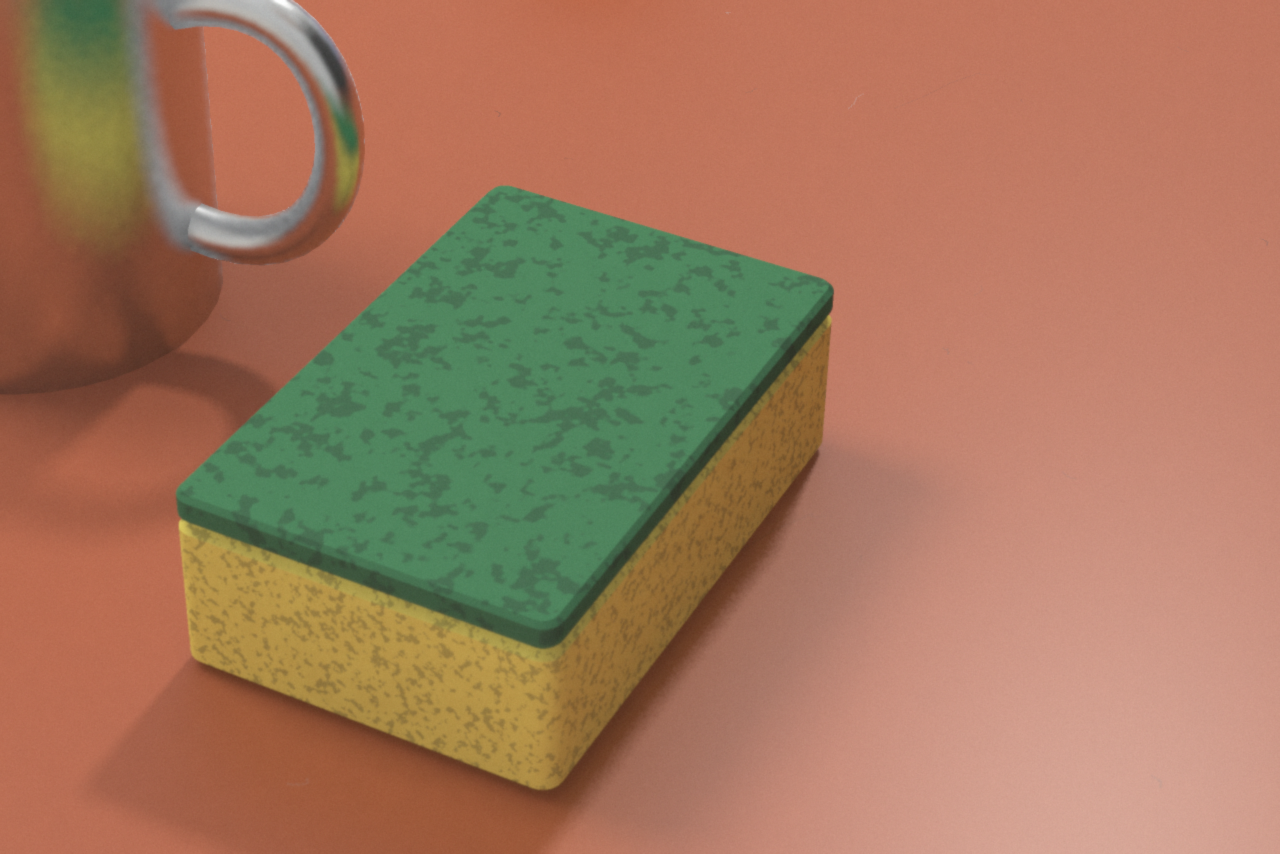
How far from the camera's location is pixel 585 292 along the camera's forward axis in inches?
20.99

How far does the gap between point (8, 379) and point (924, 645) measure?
0.627ft

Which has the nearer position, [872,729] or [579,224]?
[872,729]

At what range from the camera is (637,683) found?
1.644ft

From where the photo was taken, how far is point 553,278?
0.537 m

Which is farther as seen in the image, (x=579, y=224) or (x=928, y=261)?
(x=928, y=261)

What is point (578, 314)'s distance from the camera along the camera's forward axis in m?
0.527

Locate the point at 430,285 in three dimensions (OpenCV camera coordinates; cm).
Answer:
(-3.9, -2.7, 53.4)

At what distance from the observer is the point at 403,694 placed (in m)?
0.482

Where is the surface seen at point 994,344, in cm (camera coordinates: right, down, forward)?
(7.4, -1.7, 59.0)

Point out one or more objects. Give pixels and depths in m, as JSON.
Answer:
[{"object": "sponge", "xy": [507, 481], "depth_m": 0.487}]

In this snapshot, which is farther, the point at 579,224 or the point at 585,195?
the point at 585,195

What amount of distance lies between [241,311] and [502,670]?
0.506 ft

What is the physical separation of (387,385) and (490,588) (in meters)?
0.059

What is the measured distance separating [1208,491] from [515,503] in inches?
5.87

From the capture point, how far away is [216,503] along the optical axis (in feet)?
1.576

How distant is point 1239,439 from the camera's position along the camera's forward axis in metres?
0.566

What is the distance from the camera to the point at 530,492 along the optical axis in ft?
1.590
